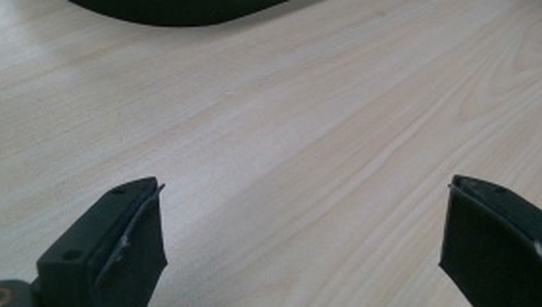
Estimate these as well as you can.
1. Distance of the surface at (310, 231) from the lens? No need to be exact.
About 16 cm.
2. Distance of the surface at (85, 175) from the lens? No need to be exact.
About 14 cm.
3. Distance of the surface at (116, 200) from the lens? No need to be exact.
About 8 cm.
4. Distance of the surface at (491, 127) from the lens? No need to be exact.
About 23 cm.
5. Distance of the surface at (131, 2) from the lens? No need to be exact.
About 18 cm.
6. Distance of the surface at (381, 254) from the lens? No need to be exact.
About 17 cm.
